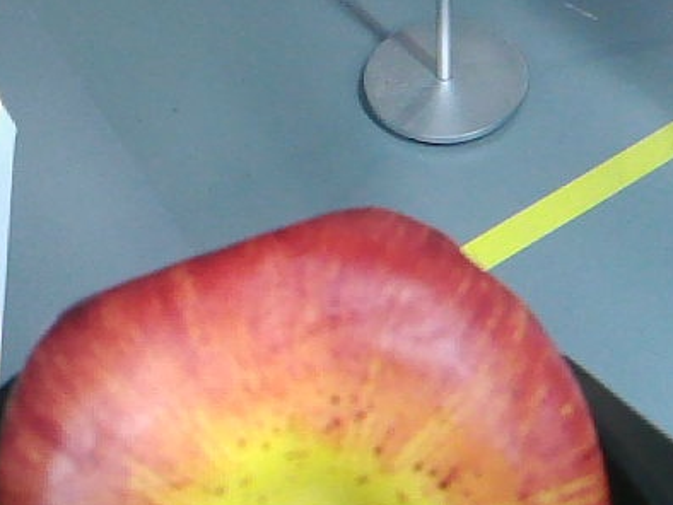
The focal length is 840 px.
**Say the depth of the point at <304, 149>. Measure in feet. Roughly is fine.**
5 feet.

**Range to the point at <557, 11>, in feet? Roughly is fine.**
5 feet.

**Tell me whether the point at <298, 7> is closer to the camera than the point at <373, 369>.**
Nope.

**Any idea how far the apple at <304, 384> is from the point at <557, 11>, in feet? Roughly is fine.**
5 feet.

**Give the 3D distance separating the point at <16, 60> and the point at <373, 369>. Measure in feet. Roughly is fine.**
6 feet.

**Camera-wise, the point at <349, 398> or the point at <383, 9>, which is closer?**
The point at <349, 398>.

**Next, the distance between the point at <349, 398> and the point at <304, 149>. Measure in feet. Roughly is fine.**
4 feet.

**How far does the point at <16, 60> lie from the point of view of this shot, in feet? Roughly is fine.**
5 feet.

